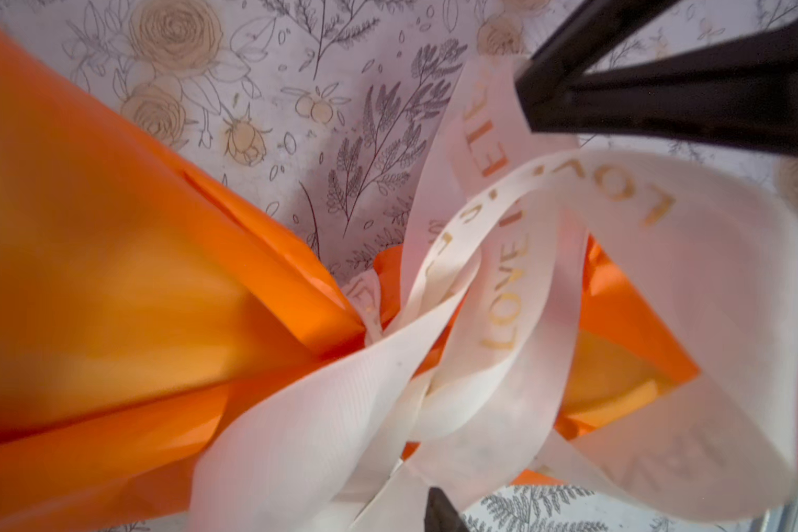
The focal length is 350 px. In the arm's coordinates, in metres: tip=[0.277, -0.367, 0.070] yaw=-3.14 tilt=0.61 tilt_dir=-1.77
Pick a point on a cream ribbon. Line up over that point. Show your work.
Cream ribbon: at (509, 280)
Going straight down, the gripper lands at: (333, 447)
Offset right in the picture ≈ 0.041 m
Offset up in the picture ≈ 0.057 m
Picture right, in the arm's axes = (cos(yaw), sin(yaw)) = (cos(-3.14), sin(-3.14)) = (-1.000, -0.002)
Picture up, in the arm's axes = (-sin(yaw), cos(yaw)) = (0.002, -1.000)
Move = offset right × picture right + offset up × picture up = 0.041 × (-1.000, -0.002) + 0.057 × (0.002, -1.000) = (-0.041, -0.057) m
Target = tip + move = (0.277, -0.367) + (-0.041, -0.057) = (0.236, -0.424) m
Distance to move = √((-0.041)² + (-0.057)²) = 0.070 m
Already lined up (within 0.02 m)? 0.070 ≥ 0.02, so no
